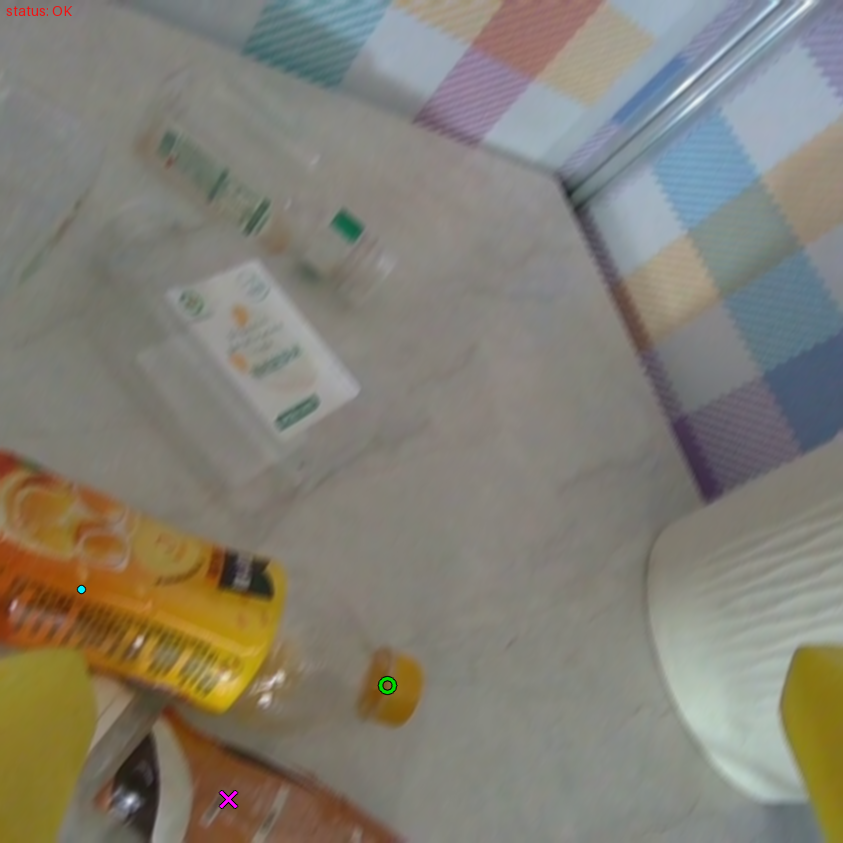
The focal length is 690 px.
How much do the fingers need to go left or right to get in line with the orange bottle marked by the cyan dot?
Left: 115 millimetres.
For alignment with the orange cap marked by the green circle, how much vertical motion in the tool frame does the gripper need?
Down: 156 millimetres.
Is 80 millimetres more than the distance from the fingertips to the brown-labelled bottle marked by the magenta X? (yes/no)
No.
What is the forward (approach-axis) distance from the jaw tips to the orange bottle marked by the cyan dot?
111 millimetres.
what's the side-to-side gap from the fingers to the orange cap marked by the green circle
Left: 19 millimetres.
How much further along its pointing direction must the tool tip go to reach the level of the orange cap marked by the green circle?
146 millimetres.
